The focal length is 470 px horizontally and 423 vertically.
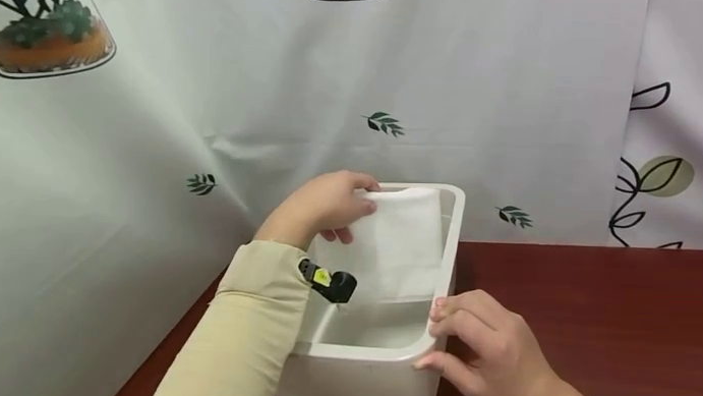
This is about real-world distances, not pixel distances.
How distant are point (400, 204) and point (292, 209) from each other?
154 millimetres

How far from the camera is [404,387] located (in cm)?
48.8

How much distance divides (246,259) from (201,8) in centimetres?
41.3

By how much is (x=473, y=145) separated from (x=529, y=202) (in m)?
0.142

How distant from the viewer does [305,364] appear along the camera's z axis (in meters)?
0.481

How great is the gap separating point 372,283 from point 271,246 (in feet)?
0.690

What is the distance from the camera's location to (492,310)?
0.436m

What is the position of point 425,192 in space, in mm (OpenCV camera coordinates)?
(95, -8, 601)

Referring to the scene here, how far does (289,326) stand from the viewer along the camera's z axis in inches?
16.91

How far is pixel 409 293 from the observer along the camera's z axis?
64.6 cm

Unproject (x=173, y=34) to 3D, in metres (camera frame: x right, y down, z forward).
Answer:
(-0.251, -0.257, 0.676)

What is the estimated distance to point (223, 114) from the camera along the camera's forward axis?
76.0cm

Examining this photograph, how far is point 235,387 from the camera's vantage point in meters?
0.403

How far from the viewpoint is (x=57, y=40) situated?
0.470 meters

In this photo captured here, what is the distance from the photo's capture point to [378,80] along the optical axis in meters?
0.681

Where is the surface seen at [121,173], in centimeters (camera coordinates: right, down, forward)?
(-27.2, -3.6, 60.8)

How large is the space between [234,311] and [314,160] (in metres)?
0.404
